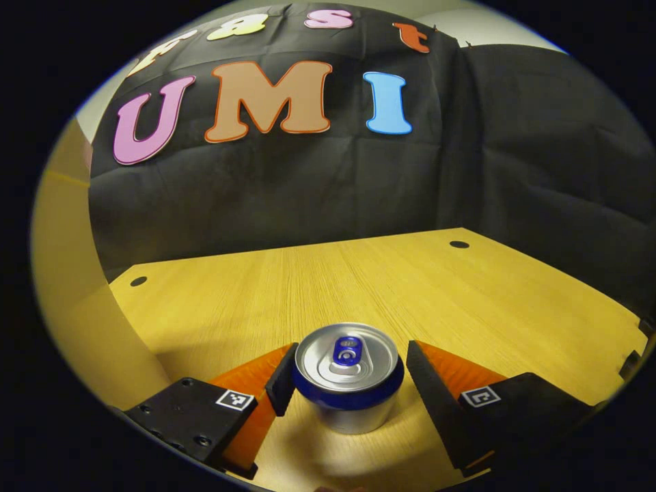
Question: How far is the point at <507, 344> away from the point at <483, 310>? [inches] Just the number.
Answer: 3.4

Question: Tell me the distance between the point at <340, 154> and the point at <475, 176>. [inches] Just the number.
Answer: 20.8

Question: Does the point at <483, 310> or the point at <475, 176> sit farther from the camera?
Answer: point at <475, 176>

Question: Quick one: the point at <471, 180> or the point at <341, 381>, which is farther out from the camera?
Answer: point at <471, 180>

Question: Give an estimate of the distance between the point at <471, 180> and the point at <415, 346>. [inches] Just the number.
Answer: 30.8

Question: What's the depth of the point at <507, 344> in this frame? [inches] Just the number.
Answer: 7.0

